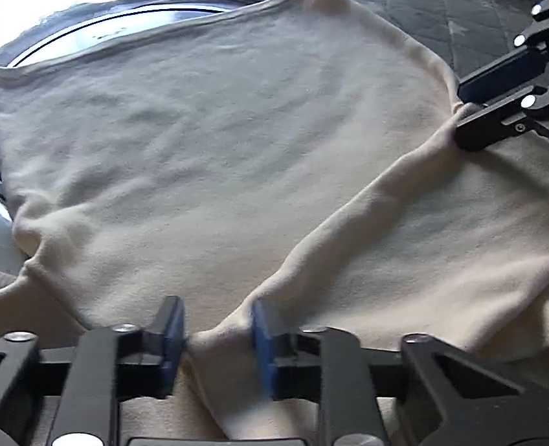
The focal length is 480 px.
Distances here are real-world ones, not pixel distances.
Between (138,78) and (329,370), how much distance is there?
0.257 m

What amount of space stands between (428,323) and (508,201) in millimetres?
86

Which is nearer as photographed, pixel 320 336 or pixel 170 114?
pixel 320 336

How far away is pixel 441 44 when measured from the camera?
0.335m

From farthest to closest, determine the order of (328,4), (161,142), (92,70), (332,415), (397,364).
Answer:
(328,4), (92,70), (161,142), (397,364), (332,415)

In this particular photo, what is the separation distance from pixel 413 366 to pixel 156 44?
0.303 meters

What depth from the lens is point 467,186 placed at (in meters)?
0.221

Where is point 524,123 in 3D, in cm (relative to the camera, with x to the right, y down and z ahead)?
(12.0, -4.5, 20.3)

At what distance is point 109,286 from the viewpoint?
0.183 metres

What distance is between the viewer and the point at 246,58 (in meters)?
0.310

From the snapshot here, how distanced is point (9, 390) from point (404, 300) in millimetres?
145

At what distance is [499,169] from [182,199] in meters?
0.160

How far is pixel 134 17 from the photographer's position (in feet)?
1.180

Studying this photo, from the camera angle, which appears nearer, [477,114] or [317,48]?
[477,114]

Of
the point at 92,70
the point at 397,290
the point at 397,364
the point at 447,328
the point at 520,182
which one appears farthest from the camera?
the point at 92,70

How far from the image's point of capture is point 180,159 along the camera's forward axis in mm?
243

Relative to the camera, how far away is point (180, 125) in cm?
26.1

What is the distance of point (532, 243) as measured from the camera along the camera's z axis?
19.1 cm

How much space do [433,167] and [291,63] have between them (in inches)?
5.22

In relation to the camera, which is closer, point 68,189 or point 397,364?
point 397,364

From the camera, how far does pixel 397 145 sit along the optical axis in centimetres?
24.8

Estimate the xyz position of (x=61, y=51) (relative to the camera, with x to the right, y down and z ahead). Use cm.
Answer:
(-16.1, -13.0, 32.3)

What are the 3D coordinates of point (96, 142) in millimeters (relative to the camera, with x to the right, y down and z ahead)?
(-98, -44, 250)
